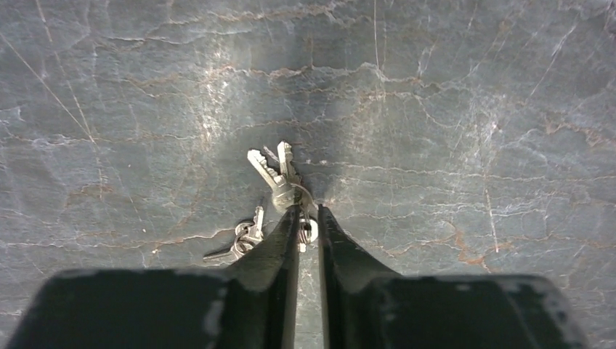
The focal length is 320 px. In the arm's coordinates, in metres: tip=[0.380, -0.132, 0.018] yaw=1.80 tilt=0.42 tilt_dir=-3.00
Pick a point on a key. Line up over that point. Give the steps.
Key: pixel (276, 178)
Going straight down, the gripper lands at: (308, 206)
Offset right in the image ≈ -0.015 m
Offset up in the image ≈ 0.015 m
Image right, in the arm's axes = (cos(yaw), sin(yaw)) = (cos(1.80), sin(1.80)) = (-0.227, 0.974)
Image up, in the arm's axes = (-sin(yaw), cos(yaw)) = (-0.974, -0.227)
Move = offset right * image right + offset up * image up = -0.015 * (-0.227, 0.974) + 0.015 * (-0.974, -0.227) = (-0.011, -0.018) m
Target = tip + move = (0.380, -0.132) + (-0.011, -0.018) = (0.369, -0.150) m
Distance to move = sqrt((-0.011)^2 + (-0.018)^2) = 0.021 m
Lined up to begin with (within 0.02 m)? 0.021 >= 0.02, so no
